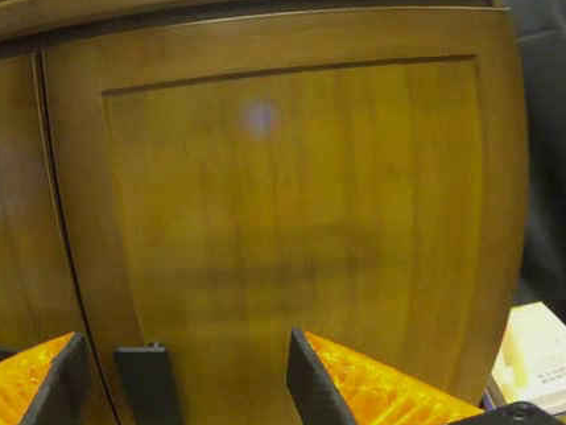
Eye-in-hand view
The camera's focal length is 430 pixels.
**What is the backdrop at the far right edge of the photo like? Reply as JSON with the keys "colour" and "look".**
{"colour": "black", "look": "dark and plain"}

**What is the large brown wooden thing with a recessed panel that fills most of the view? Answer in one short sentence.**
It is a cabinet door.

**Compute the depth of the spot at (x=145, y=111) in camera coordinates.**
8.1 in

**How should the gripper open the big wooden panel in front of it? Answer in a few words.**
Grip the dark handle and pull gently.

